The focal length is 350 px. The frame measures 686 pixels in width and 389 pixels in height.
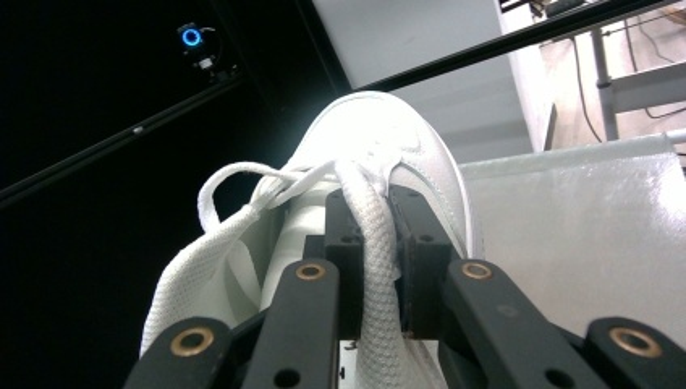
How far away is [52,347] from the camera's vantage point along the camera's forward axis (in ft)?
3.033

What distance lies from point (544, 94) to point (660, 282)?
2093 millimetres

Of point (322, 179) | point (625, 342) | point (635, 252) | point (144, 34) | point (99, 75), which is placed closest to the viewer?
point (625, 342)

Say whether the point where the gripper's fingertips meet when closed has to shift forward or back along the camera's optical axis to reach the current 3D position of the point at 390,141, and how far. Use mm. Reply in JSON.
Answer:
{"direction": "forward", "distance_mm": 52}

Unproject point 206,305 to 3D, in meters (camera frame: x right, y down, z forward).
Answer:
(-0.040, 0.033, 0.104)

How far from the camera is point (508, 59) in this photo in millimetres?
1436

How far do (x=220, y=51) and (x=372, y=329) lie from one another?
1.457 meters

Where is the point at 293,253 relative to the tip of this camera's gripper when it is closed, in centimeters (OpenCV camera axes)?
(-2.7, 1.6, 2.2)

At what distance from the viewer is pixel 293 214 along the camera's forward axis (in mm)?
152

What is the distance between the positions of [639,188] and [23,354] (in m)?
1.262

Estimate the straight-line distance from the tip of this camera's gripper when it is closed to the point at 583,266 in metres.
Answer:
0.182

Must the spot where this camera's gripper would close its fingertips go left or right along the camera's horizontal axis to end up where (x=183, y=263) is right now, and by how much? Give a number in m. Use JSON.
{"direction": "left", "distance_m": 0.052}

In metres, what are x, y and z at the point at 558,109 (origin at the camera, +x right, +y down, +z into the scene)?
(1.348, -0.522, 2.170)

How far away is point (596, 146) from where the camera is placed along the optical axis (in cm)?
30.6

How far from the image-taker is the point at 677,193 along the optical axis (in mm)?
232

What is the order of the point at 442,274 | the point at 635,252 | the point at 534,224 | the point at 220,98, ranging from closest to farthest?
the point at 442,274 → the point at 635,252 → the point at 534,224 → the point at 220,98

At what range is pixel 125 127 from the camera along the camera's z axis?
3.576ft

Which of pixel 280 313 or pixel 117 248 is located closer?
pixel 280 313

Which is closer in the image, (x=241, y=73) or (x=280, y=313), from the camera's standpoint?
(x=280, y=313)

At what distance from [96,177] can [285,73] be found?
76.6 centimetres

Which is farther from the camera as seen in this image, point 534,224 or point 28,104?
point 28,104

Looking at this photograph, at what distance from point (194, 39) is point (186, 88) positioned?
0.618 ft

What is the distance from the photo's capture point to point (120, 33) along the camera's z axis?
1105 millimetres

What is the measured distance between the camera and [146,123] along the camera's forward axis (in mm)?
1110

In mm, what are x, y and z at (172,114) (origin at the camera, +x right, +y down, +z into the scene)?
(-570, -266, 1176)

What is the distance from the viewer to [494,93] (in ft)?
5.041

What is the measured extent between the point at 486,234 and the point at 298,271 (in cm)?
24.5
